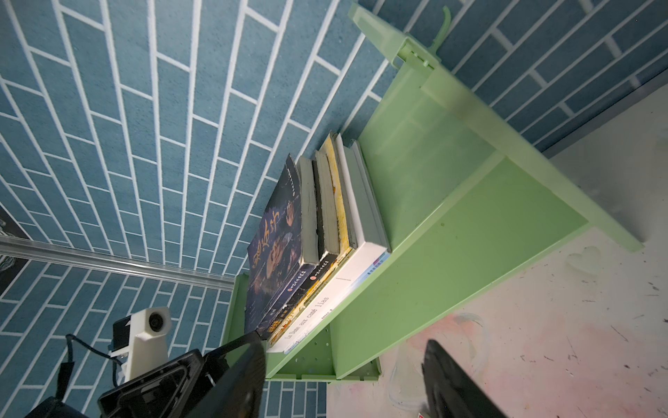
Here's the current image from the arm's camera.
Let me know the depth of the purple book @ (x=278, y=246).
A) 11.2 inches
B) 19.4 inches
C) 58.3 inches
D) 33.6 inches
A) 11.2 inches
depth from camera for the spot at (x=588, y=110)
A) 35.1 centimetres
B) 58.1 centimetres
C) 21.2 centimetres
A) 35.1 centimetres
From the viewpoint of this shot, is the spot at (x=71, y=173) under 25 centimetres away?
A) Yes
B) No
B) No
